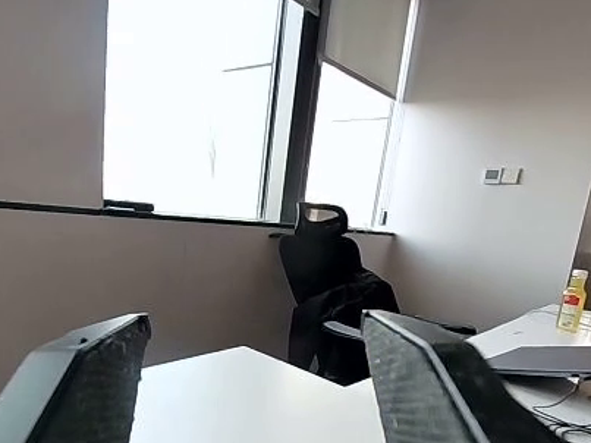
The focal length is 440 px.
Not the pixel distance, the real one: how far is the surface at <390, 402> from the surface at <294, 408>?
Answer:
57.1 cm
how far away is the surface at <390, 402> from the camera in this shot
Answer:
8.2 cm
What distance separates the surface at <264, 360> from the camera?
Answer:
76.9 cm
Taking 20 cm as the threshold, is the surface at <402, 367> beyond it from the camera? Answer yes or no.
Answer:
no
How much distance lies between the surface at <402, 367> and the surface at <97, 2>, point to point?
Answer:
137.7 cm
The surface at <47, 34> is how far from the camera?
Answer:
111.2 cm
